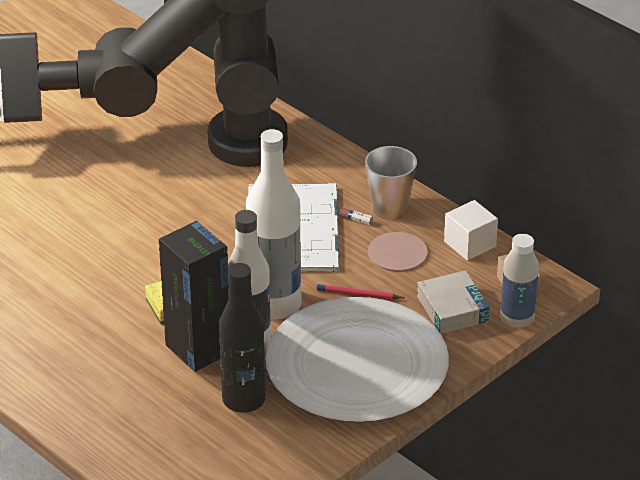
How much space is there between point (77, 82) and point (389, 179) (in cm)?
50.5

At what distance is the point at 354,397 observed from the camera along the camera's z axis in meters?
2.929

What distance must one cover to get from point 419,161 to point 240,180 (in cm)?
47.9

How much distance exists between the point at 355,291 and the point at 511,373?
75.9cm

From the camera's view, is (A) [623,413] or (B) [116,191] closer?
(B) [116,191]

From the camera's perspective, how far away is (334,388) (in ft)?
9.656

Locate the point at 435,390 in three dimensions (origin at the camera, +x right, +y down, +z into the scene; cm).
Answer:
(15.9, 20.7, 292.2)

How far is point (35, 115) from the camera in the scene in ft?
10.681

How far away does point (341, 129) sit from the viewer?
149.90 inches

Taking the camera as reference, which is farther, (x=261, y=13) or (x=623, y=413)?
(x=623, y=413)

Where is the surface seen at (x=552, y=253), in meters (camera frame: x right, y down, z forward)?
(0.387, 0.022, 3.538)

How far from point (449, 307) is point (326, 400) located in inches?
9.67

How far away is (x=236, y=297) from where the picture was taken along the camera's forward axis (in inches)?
110.21

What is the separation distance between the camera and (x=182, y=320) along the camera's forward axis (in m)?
2.937

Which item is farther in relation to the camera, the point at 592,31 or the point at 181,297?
the point at 592,31

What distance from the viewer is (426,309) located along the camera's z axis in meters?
3.068

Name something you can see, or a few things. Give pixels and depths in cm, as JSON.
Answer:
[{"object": "cup", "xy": [390, 180], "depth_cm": 317.2}, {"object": "coaster", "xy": [397, 251], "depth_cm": 317.1}]

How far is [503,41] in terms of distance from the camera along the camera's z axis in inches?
133.08
